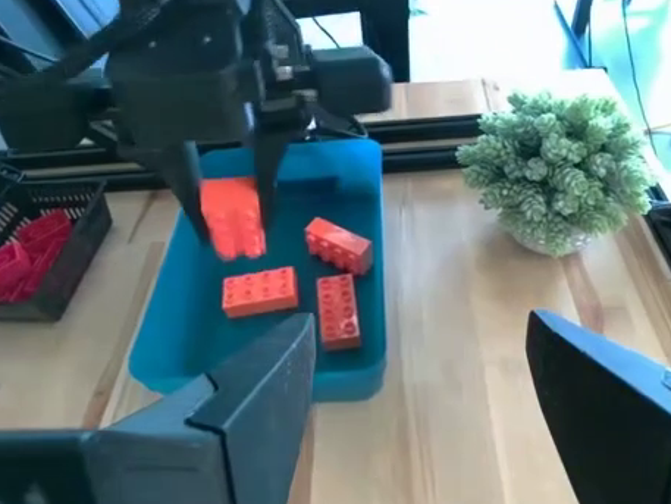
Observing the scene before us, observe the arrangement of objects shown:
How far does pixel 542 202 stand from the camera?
355 mm

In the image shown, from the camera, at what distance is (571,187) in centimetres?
34.1

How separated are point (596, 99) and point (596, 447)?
1.178 ft

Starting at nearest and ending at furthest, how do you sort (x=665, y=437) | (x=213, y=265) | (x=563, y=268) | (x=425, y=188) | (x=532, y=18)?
(x=665, y=437), (x=563, y=268), (x=213, y=265), (x=425, y=188), (x=532, y=18)

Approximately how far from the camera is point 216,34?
0.220m

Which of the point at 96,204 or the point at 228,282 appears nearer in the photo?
the point at 228,282

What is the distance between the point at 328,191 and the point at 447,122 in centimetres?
17.6

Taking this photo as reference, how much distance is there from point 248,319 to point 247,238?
16.0 centimetres

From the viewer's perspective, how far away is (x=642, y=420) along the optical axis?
0.063 metres

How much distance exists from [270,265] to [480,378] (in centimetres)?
22.9

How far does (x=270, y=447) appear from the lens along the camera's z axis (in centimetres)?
7.7

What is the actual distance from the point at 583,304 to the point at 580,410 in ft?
1.215

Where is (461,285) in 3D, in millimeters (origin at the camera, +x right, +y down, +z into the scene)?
(119, 32, 437)

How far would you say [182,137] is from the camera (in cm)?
22.5

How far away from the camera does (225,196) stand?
0.295m

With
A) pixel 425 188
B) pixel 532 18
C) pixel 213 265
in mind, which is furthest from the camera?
pixel 532 18

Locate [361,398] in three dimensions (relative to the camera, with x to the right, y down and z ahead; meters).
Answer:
(0.022, 0.116, 0.376)

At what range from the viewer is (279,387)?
0.080m

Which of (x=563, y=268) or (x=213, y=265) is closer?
(x=563, y=268)

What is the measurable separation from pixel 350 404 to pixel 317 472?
5.5 cm

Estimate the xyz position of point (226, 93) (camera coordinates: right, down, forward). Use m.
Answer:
(-0.046, -0.068, 0.208)

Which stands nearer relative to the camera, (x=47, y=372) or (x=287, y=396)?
(x=287, y=396)

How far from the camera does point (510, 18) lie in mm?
2536
